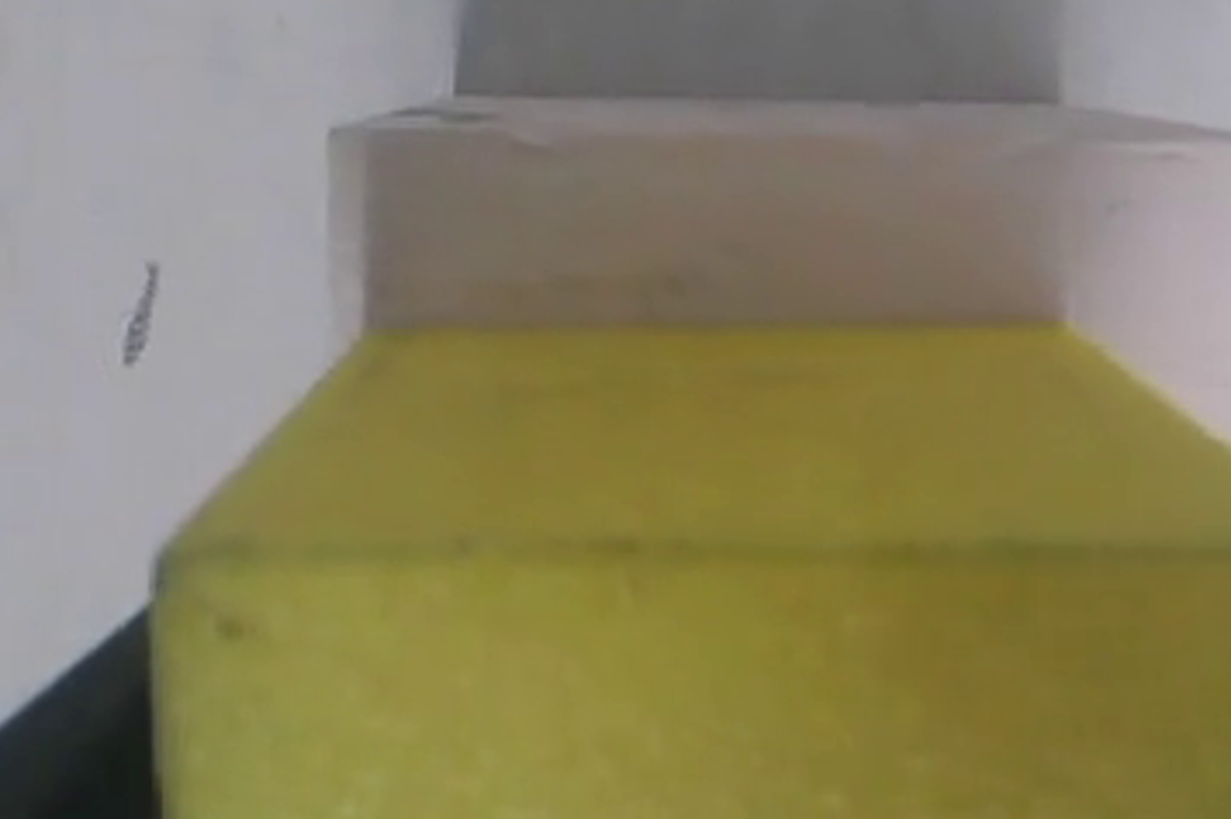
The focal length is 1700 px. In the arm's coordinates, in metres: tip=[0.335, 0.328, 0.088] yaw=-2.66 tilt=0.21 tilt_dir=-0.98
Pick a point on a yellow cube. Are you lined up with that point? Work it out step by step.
Yellow cube: pixel (693, 723)
Going straight down, the gripper lands at: (715, 704)
Gap right in the picture ≈ -0.002 m
Gap up in the picture ≈ 0.014 m
Picture right, in the arm's axes = (cos(yaw), sin(yaw)) = (cos(-2.66), sin(-2.66)) = (-0.886, -0.463)
Picture up, in the arm's axes = (-sin(yaw), cos(yaw)) = (0.463, -0.886)
Move = gap right * picture right + gap up * picture up = -0.002 * (-0.886, -0.463) + 0.014 * (0.463, -0.886) = (0.008, -0.011) m
Target = tip + move = (0.335, 0.328) + (0.008, -0.011) = (0.343, 0.317) m
Length of the move = sqrt(0.008^2 + (-0.011)^2) = 0.014 m
Lined up (within 0.02 m)? 0.014 < 0.02, so yes
